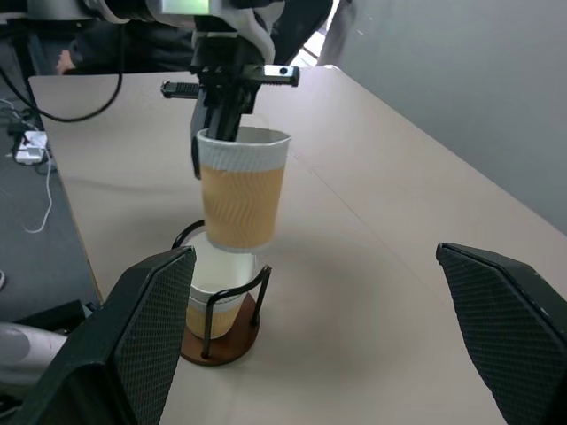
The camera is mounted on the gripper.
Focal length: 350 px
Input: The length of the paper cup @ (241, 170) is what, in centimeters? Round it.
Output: Approx. 10 cm.
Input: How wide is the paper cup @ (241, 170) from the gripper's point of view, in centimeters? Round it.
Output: Approx. 6 cm.
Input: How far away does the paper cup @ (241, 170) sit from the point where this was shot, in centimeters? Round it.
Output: Approx. 24 cm.
